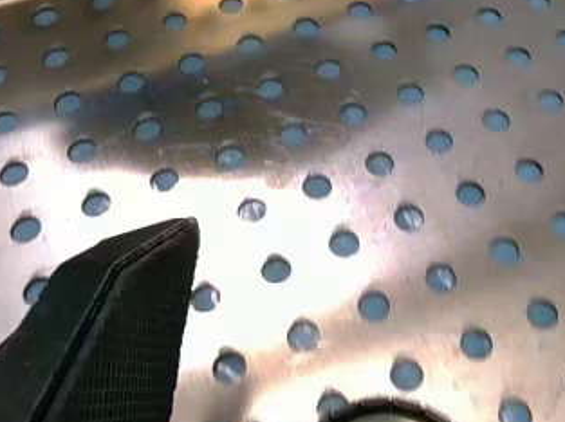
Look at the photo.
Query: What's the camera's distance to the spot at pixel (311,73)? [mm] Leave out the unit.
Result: 171
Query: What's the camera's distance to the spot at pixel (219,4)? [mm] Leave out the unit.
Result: 184
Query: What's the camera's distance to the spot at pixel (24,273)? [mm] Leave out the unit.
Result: 150
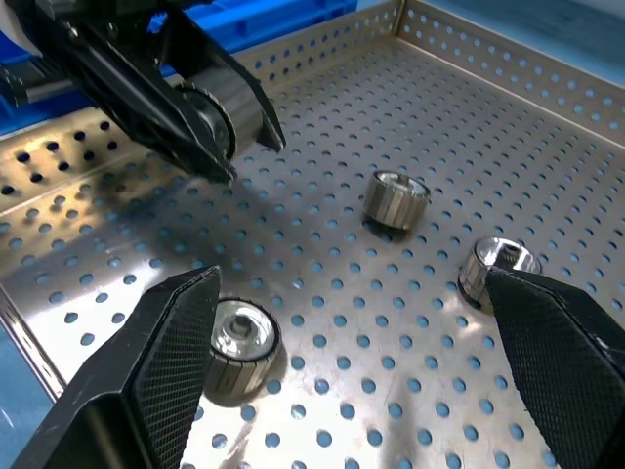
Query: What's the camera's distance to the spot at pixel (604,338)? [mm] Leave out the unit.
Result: 64
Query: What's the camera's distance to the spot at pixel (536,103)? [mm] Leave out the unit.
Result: 356
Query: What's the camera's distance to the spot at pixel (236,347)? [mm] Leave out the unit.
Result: 150
